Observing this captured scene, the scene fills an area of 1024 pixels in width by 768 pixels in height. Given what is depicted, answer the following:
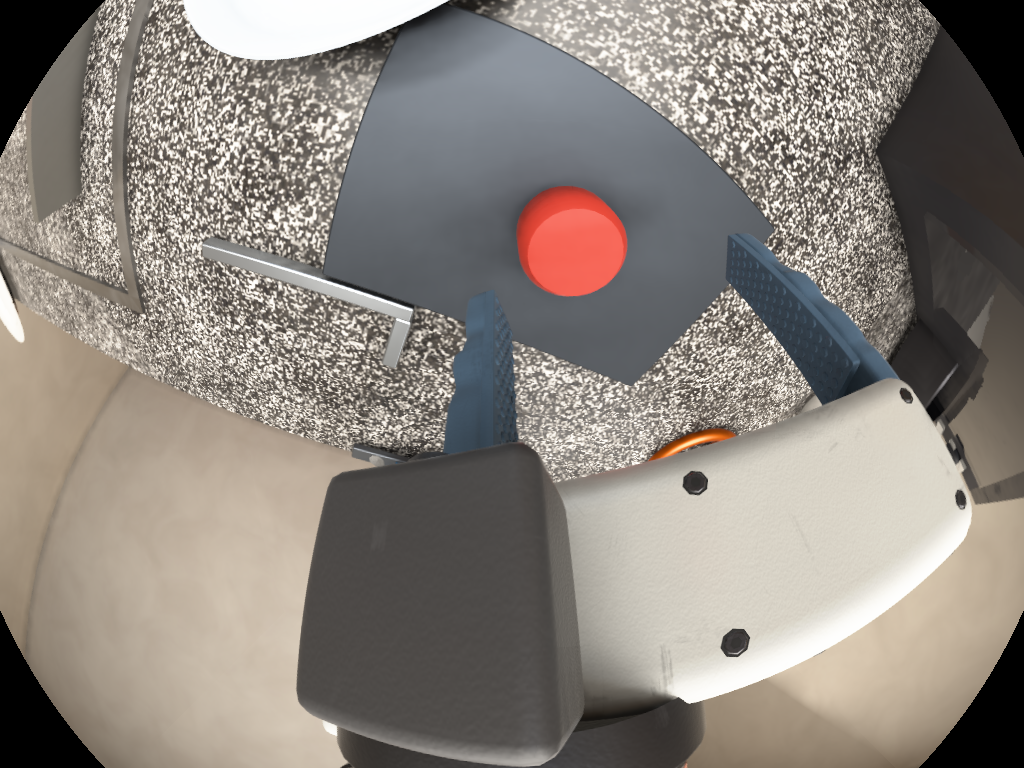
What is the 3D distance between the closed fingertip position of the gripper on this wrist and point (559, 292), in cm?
4.8

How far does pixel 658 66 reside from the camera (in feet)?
0.374

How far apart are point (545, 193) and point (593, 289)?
5.6 centimetres

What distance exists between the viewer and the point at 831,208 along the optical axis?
0.158 meters

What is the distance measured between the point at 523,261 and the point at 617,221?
0.166 ft

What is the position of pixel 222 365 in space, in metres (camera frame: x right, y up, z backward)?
(-0.299, 0.019, -0.258)

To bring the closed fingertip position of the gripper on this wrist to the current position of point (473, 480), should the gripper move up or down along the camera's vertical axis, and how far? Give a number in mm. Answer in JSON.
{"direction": "down", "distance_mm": 40}

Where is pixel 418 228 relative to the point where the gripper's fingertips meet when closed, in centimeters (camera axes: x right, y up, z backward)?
(-5.1, 6.0, -4.2)

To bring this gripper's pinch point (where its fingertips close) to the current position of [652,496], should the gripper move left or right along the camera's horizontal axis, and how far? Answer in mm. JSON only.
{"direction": "right", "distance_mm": 25}

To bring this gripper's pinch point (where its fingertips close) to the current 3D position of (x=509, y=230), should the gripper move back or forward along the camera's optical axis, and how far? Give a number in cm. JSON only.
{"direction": "forward", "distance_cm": 4.7}

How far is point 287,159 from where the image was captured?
142 mm

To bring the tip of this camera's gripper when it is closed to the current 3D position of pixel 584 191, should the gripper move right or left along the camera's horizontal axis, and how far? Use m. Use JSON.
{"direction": "right", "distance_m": 0.039}

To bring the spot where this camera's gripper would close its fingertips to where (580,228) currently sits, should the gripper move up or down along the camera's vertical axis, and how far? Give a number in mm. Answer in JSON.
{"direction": "up", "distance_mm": 42}

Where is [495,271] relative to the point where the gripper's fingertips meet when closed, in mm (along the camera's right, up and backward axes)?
(-7, 39, -66)

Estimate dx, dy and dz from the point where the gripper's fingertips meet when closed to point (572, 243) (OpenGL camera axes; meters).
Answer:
(0.031, 0.036, -0.014)

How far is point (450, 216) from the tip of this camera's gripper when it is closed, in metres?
0.082

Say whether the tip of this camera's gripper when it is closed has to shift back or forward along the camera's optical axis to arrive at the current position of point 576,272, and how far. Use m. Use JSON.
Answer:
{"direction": "forward", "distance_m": 0.026}

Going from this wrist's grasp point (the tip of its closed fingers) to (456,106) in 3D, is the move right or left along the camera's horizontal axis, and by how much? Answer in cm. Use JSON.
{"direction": "left", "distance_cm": 2.5}

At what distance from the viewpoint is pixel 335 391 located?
29.3 cm

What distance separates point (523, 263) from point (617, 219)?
0.170ft
